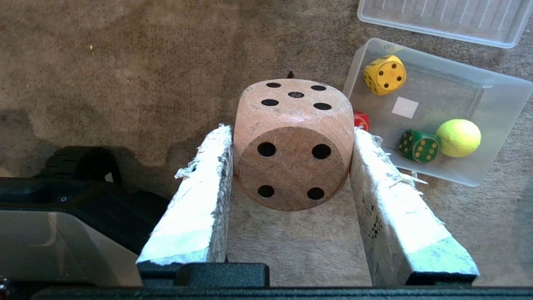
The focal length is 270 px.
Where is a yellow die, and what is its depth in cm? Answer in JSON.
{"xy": [385, 74], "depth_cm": 41.5}
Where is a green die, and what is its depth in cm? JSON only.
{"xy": [419, 146], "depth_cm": 45.4}
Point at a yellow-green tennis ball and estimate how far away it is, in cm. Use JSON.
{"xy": [458, 137], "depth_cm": 44.3}
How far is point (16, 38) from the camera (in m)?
0.460
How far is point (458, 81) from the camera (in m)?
0.466
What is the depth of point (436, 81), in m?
0.466
